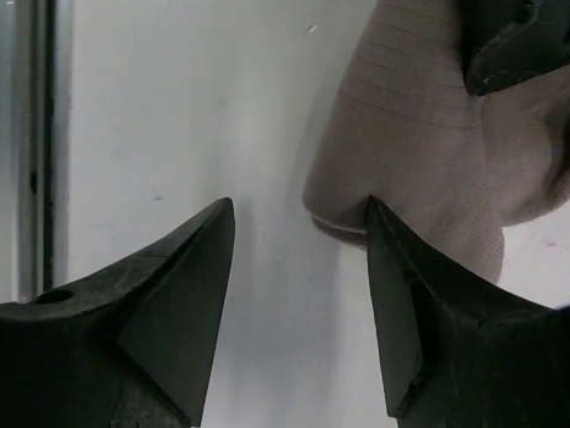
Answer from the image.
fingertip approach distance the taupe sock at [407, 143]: 1.0 cm.
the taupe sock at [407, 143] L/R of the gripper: Right.
